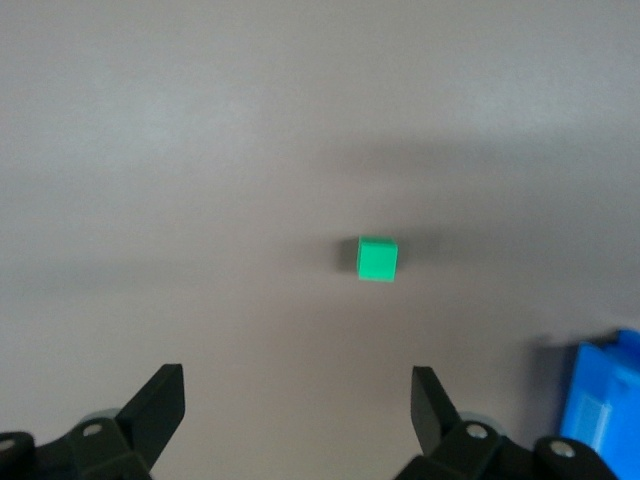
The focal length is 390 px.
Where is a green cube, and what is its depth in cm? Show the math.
Position in the image: (376, 252)
Edge pixels: (358, 257), (396, 260)
Size in the image = √((396 - 358)² + (260 - 257)²) = 38 px
Physical size ≈ 3.6 cm
Distance from the camera = focal length · physical size / size in the image = 390 · 3.6 / 38 = 36.9 cm
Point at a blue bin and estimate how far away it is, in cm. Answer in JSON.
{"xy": [601, 419], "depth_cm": 39.0}
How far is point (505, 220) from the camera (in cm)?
40.5
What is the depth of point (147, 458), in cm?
12.5
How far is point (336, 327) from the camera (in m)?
0.428
